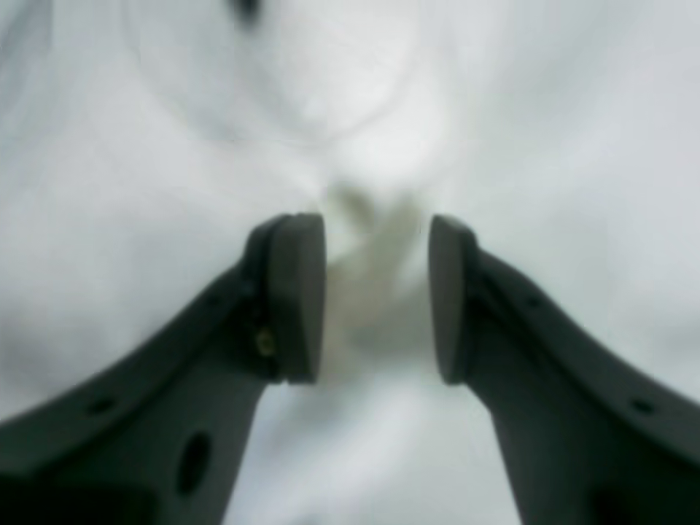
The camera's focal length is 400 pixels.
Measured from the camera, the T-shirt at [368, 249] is 14.9 cm away.
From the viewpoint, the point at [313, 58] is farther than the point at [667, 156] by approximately 3.0 cm.
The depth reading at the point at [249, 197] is 16.0 cm.
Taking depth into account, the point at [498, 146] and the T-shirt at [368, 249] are 6.1 cm apart.
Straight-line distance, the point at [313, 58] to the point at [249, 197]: 6.2 cm.
